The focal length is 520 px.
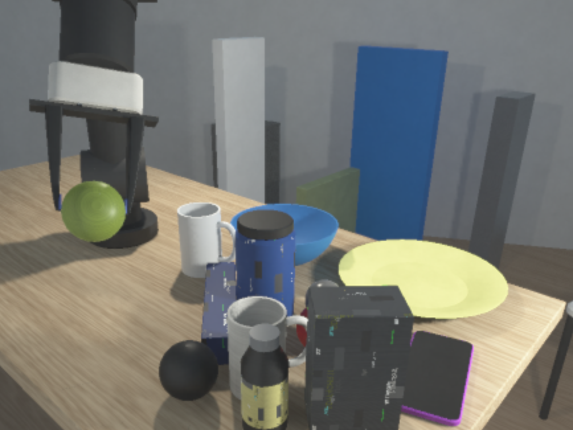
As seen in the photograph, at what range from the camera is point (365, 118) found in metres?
2.575

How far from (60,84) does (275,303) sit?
0.320 metres

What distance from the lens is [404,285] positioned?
2.707ft

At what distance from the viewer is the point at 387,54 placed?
2.413m

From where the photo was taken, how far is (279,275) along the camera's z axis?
68.1 cm

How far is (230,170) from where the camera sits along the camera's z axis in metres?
1.994

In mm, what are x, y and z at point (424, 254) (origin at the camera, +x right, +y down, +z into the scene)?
(242, 70, 914)

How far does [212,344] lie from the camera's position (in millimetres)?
622

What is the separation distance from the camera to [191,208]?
2.832ft

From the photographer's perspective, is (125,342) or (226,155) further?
(226,155)

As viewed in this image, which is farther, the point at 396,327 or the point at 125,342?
the point at 125,342

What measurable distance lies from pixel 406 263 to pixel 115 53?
0.587 meters

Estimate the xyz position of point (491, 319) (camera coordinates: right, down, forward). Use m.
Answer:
(0.295, 0.151, 0.744)

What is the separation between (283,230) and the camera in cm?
66.5

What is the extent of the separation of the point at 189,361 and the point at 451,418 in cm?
28.7

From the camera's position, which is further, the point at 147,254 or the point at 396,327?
the point at 147,254

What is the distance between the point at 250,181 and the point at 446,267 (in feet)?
4.286

